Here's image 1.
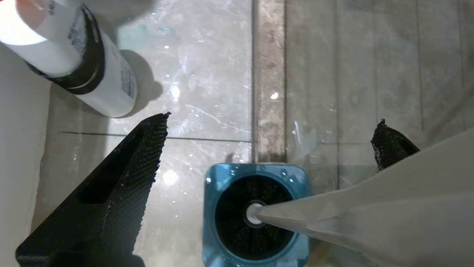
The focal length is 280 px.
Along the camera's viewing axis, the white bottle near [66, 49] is 236 millimetres out.
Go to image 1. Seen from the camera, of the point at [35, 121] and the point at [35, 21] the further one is the point at [35, 121].
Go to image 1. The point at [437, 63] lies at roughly 478 millimetres from the camera.
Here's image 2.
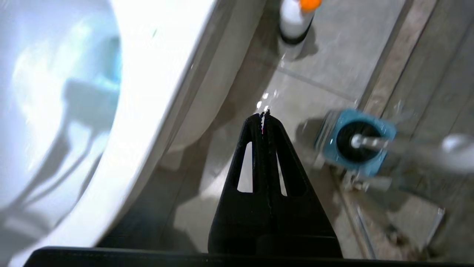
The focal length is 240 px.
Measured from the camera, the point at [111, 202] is 242 millimetres away.
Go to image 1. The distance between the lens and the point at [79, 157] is 414 millimetres.
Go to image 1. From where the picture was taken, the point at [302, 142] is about 411 millimetres away.
